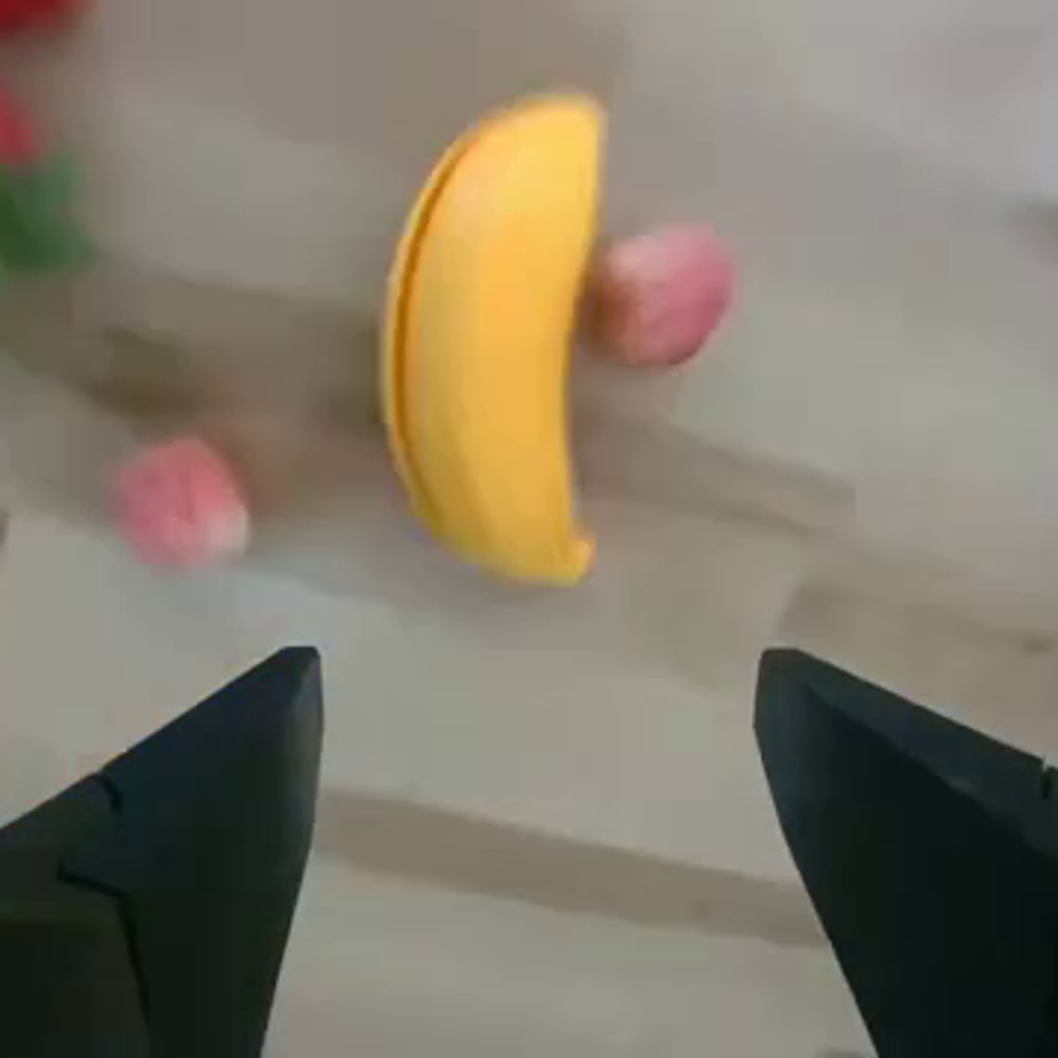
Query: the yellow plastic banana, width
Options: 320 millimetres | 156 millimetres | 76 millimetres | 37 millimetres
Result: 37 millimetres
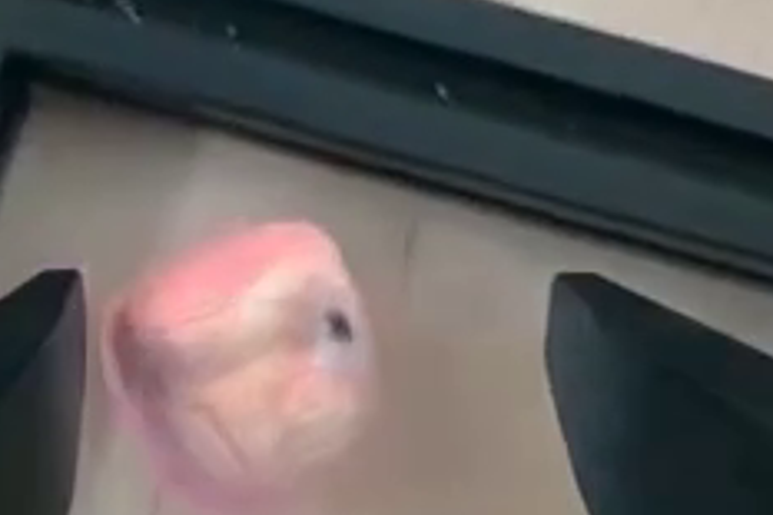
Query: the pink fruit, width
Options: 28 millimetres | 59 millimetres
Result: 28 millimetres
